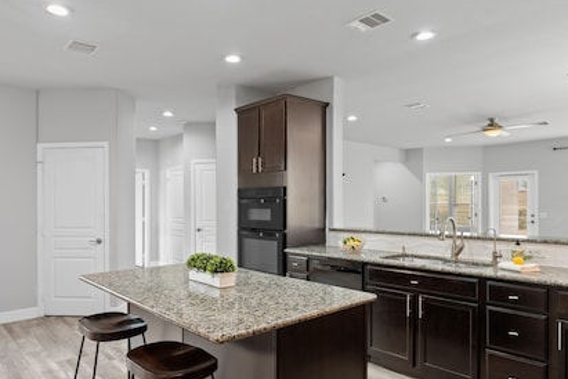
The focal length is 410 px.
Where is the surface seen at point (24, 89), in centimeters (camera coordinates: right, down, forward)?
(-316, -121, 490)

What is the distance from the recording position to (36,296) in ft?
16.0

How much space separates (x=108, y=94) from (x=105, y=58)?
1194mm

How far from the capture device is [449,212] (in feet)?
33.3

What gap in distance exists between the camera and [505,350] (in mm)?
2760

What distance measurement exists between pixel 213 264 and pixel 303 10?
1936mm

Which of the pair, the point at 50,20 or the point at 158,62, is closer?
the point at 50,20

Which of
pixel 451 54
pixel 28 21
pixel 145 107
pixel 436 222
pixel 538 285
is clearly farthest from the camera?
pixel 436 222

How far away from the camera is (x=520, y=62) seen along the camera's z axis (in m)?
4.28

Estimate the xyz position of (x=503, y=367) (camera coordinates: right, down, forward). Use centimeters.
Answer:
(145, 118, 276)

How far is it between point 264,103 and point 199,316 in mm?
3046

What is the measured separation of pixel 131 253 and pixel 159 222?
3.31m

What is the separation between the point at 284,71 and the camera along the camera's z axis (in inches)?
174

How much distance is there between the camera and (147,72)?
4.44m

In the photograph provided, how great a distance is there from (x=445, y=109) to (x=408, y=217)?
4466mm

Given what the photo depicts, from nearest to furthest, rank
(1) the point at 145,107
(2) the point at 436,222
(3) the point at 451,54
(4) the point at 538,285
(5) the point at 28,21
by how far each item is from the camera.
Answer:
(4) the point at 538,285, (5) the point at 28,21, (3) the point at 451,54, (1) the point at 145,107, (2) the point at 436,222

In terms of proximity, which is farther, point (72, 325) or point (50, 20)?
point (72, 325)

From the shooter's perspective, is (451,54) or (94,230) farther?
(94,230)

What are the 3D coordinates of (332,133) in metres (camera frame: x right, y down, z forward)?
(0.52, -0.61, 4.57)

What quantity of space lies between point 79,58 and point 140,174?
4.88 metres

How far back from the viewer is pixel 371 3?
9.65 feet

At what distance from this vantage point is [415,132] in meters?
8.24

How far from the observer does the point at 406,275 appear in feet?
10.7
